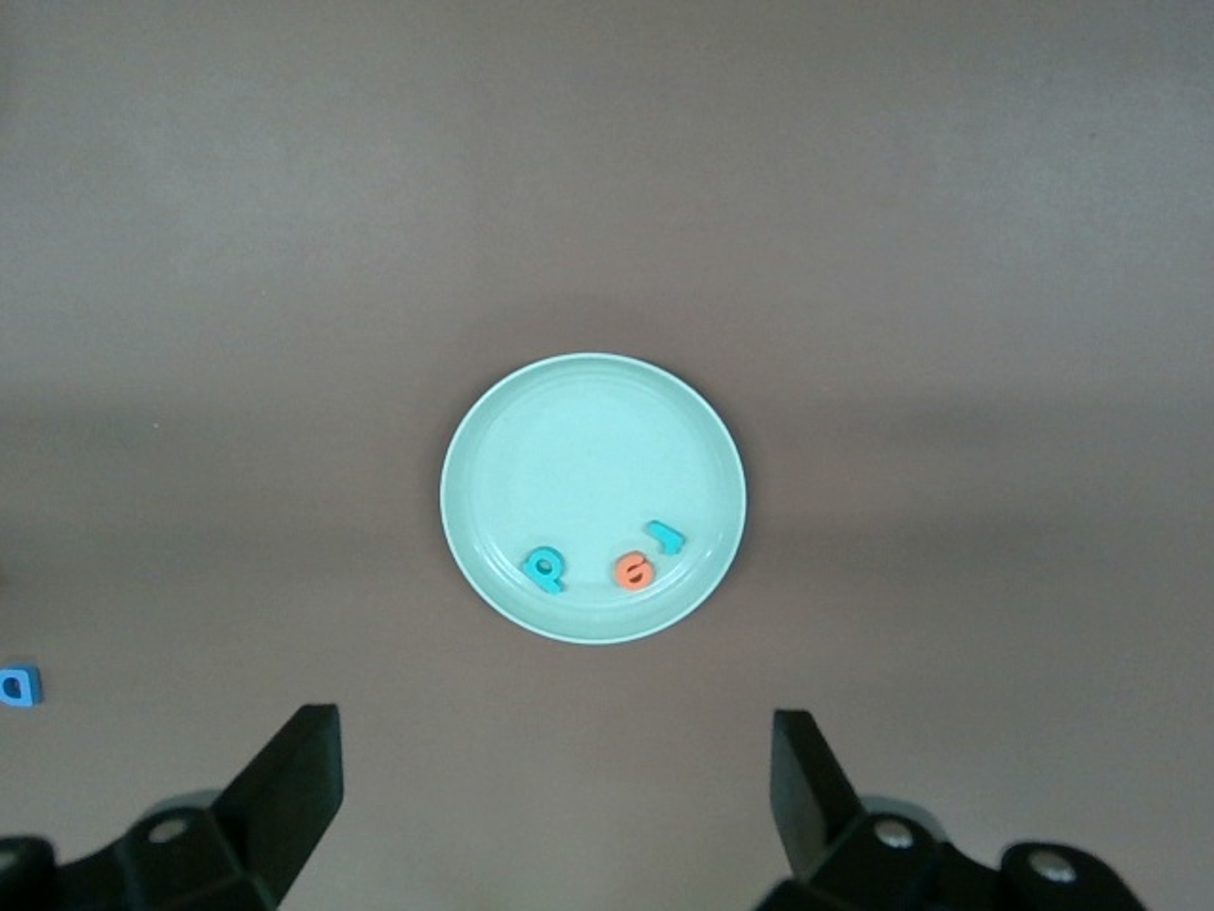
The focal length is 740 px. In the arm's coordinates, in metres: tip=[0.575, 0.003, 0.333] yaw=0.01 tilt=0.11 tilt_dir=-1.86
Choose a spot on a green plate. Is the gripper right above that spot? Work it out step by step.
Green plate: at (570, 445)
Where the gripper would land: (606, 437)
Gap right in the image: about -0.025 m
Gap up in the image: about -0.005 m
Image right, in the arm's axes = (cos(yaw), sin(yaw)) = (cos(0.01), sin(0.01)) = (1.000, 0.010)
Image up, in the arm's axes = (-sin(yaw), cos(yaw)) = (-0.010, 1.000)
Move = gap right * image right + gap up * image up = -0.025 * (1.000, 0.010) + (-0.005) * (-0.010, 1.000) = (-0.025, -0.005) m
Target = tip + move = (0.575, 0.003) + (-0.025, -0.005) = (0.550, -0.002) m
Distance to move = sqrt((-0.025)^2 + (-0.005)^2) = 0.025 m
Lined up (within 0.02 m)? 0.025 >= 0.02, so no
